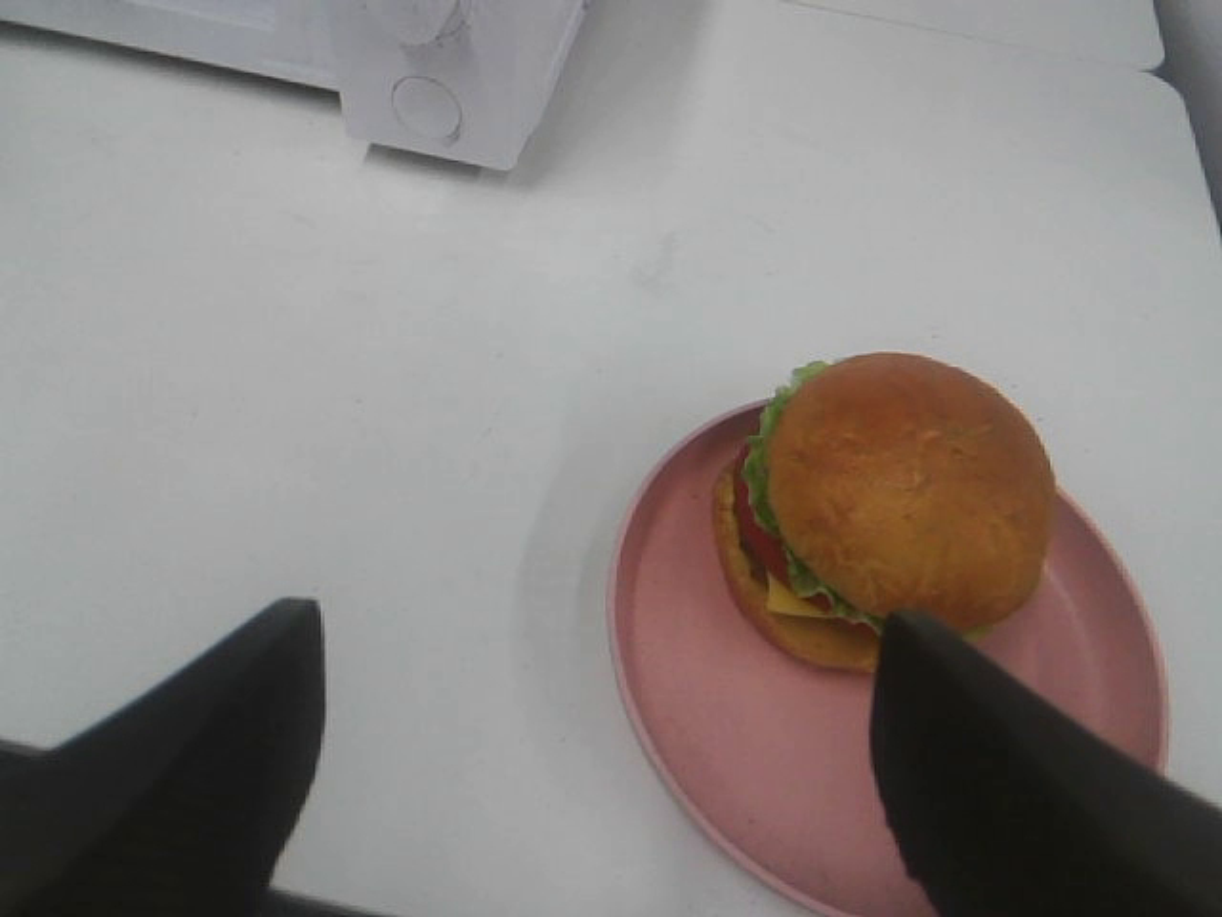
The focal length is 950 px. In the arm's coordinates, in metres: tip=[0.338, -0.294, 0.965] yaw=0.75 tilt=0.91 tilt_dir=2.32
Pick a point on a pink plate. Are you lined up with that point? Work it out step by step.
Pink plate: at (695, 698)
Where the gripper would land, going straight down: (598, 875)
Error right in the picture ≈ 0.035 m
Error up in the picture ≈ 0.057 m
Picture right, in the arm's axes = (cos(yaw), sin(yaw)) = (cos(0.75), sin(0.75)) = (0.732, 0.682)
Picture up, in the arm's axes = (-sin(yaw), cos(yaw)) = (-0.682, 0.732)
Move = error right * picture right + error up * picture up = 0.035 * (0.732, 0.682) + 0.057 * (-0.682, 0.732) = (-0.013, 0.066) m
New position = tip + move = (0.338, -0.294) + (-0.013, 0.066) = (0.325, -0.228) m
Length of the move = sqrt((-0.013)^2 + 0.066^2) = 0.067 m
Lined up (within 0.02 m)? 0.067 >= 0.02, so no
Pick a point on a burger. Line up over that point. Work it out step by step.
Burger: at (898, 499)
Where the gripper would land, going straight down: (598, 875)
Error right in the picture ≈ 0.095 m
Error up in the picture ≈ 0.099 m
Picture right, in the arm's axes = (cos(yaw), sin(yaw)) = (cos(0.75), sin(0.75)) = (0.732, 0.682)
Picture up, in the arm's axes = (-sin(yaw), cos(yaw)) = (-0.682, 0.732)
Move = error right * picture right + error up * picture up = 0.095 * (0.732, 0.682) + 0.099 * (-0.682, 0.732) = (0.002, 0.137) m
New position = tip + move = (0.338, -0.294) + (0.002, 0.137) = (0.340, -0.157) m
Length of the move = sqrt(0.002^2 + 0.137^2) = 0.137 m
Lined up to begin with (within 0.02 m)? 0.137 >= 0.02, so no
